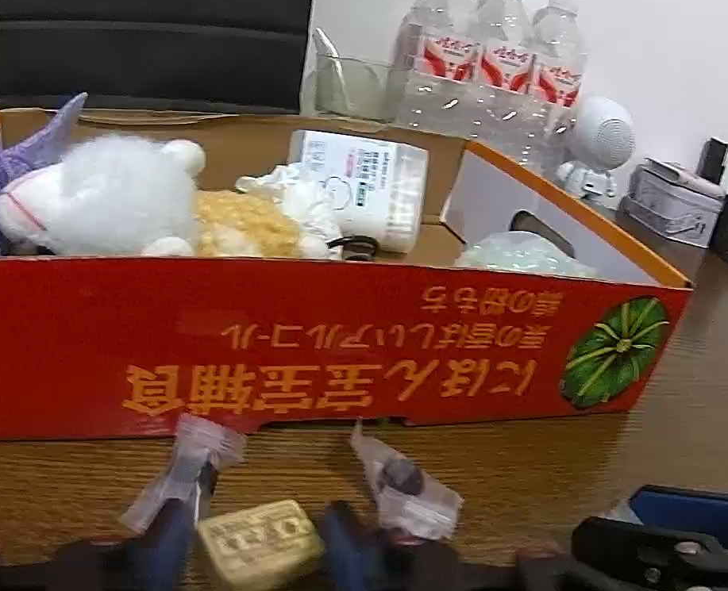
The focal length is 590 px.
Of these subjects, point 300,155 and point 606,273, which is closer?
point 606,273

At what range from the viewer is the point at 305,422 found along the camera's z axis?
215 mm

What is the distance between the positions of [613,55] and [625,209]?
0.194 m

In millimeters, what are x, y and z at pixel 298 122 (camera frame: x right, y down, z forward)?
(-39, -113, 375)

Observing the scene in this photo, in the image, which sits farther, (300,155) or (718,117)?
(718,117)

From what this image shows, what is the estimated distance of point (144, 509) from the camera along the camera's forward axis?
15.6cm

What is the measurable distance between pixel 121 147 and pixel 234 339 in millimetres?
68

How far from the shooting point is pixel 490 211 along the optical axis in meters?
0.398

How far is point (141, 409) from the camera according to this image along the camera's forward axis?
178mm

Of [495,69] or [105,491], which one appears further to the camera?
[495,69]

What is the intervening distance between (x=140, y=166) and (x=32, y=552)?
0.380ft

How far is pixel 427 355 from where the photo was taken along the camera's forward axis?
0.671ft

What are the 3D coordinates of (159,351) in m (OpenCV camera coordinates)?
(-0.061, 0.016, 0.168)

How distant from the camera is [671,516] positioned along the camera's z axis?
0.564 feet

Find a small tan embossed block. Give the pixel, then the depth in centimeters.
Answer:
(262, 550), 14.5 centimeters

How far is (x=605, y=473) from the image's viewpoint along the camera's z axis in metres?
0.226

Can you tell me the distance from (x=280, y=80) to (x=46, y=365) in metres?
0.344

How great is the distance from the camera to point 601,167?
2.003 ft
